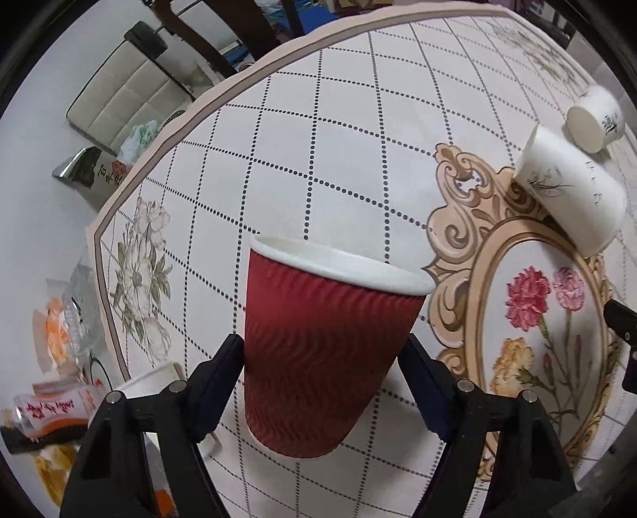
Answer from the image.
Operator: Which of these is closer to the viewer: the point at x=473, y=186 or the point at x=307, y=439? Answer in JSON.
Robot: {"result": "point at x=307, y=439"}
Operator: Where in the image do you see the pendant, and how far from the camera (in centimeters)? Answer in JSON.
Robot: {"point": null, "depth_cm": null}
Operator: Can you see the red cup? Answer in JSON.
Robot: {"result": true}
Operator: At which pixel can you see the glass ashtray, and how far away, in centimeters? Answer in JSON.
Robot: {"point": null, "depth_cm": null}
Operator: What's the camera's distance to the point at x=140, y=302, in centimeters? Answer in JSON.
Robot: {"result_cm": 23.6}
